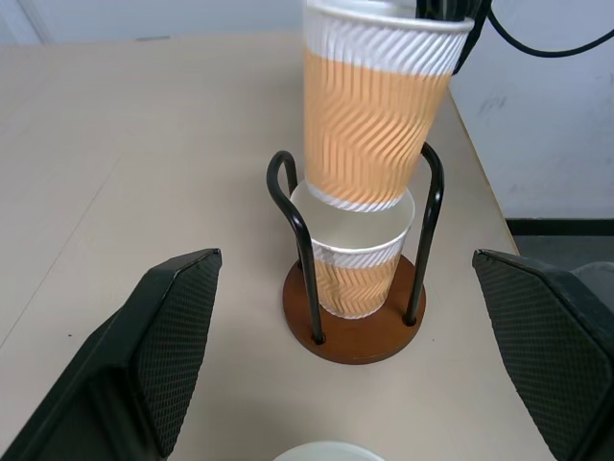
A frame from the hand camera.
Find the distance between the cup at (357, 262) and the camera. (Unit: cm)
I'd estimate 20 cm.

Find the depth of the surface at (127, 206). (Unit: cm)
I'd say 36 cm.

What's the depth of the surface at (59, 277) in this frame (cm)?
31 cm or so.

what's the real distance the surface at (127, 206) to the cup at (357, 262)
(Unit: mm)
It's about 258 mm.

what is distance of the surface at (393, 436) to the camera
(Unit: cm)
It's 22 cm away.

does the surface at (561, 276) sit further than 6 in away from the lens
no

